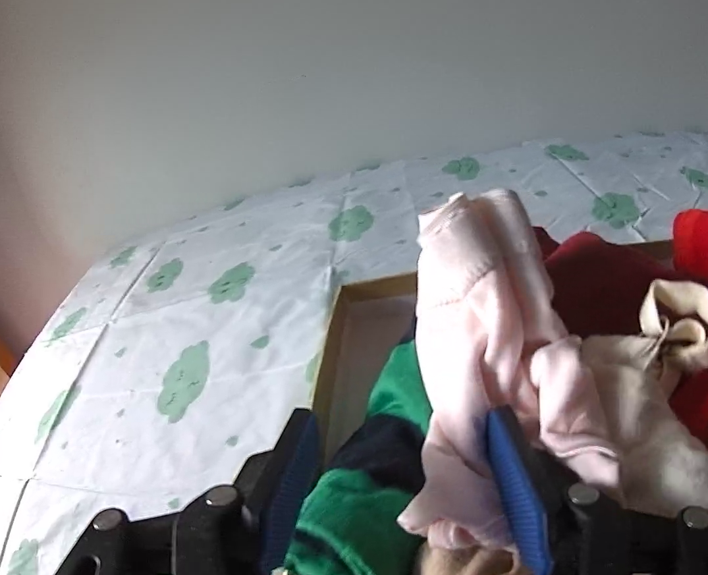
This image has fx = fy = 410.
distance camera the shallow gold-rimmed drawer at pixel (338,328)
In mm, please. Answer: That's 236 mm.
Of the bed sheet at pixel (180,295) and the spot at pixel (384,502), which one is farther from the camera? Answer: The farther one is the bed sheet at pixel (180,295).
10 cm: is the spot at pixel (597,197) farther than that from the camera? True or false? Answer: True.
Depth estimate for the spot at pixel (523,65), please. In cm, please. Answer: It's about 41.4 cm away.
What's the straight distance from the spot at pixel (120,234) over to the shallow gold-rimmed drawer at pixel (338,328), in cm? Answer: About 50.5 cm, straight-line.
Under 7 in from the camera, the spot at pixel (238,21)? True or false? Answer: False.
